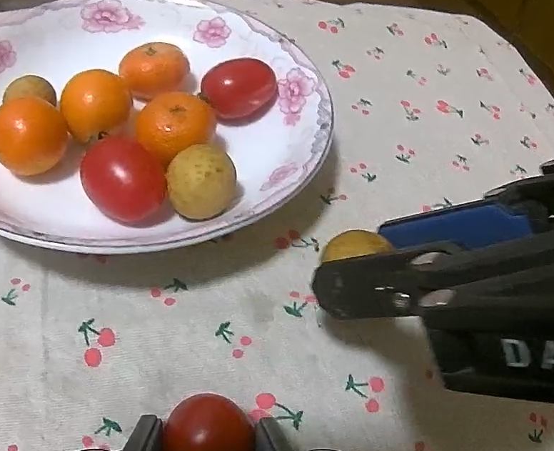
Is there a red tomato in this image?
Yes.

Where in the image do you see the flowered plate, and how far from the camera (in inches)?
(x=285, y=161), 9.1 inches

